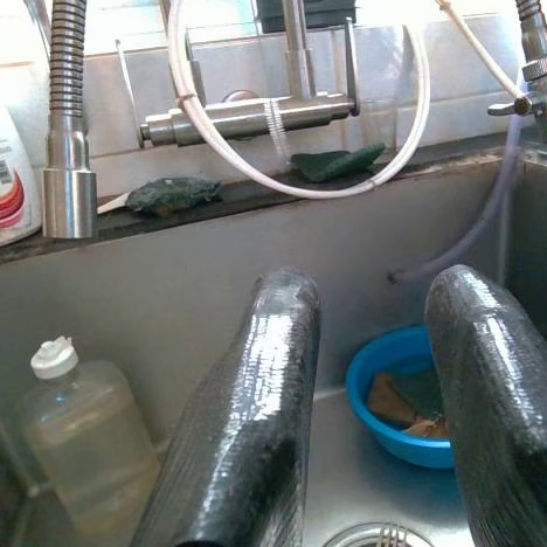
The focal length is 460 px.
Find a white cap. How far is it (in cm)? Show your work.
Pixel: (54, 359)
Edges: (46, 341), (59, 375)
Span in the image = sqrt((59 - 46)**2 + (375 - 341)**2) = 36 px
Real span ~ 2.6 cm
Depth = focal length * real span / span in the image = 460 * 2.6 / 36 = 33.2 cm
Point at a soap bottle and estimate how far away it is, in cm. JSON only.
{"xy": [83, 427], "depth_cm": 33.7}
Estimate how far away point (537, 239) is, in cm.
44.4
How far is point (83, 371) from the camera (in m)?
0.345
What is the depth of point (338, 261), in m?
0.436
